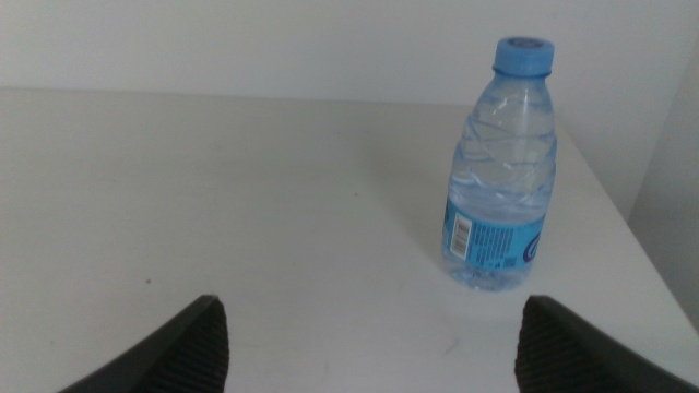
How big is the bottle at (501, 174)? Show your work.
Actual size ≈ 16.6 cm
Endpoints: (481, 289), (527, 37)
Apparent size = sqrt((527 - 481)^2 + (289 - 37)^2) = 256 px
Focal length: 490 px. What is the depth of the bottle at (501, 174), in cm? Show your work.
Depth = focal length * actual size / apparent size = 490 * 16.6 / 256 = 31.8 cm
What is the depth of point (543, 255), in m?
0.381
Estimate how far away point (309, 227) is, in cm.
40.7
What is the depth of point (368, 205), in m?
0.435
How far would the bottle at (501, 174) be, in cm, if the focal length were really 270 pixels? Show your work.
Depth = focal length * actual size / apparent size = 270 * 16.6 / 256 = 17.5 cm
